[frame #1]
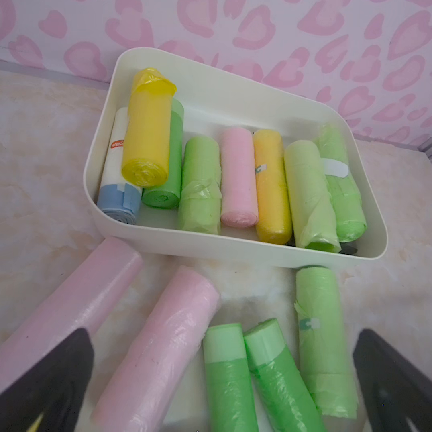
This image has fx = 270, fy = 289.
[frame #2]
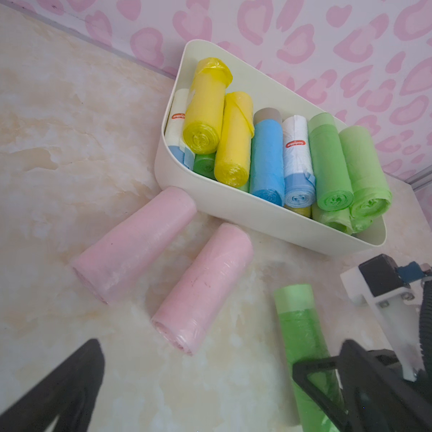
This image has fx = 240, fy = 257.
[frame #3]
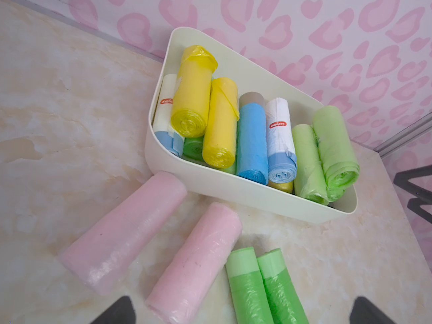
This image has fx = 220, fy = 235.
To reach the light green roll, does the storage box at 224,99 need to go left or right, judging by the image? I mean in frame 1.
Right.
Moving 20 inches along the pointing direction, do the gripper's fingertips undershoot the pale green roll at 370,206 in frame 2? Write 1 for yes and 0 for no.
0
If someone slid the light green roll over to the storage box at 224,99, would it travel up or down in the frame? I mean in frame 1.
Up.
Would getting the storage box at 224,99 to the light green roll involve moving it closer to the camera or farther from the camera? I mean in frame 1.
Closer.
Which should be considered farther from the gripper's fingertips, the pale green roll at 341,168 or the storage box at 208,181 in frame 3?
The pale green roll.
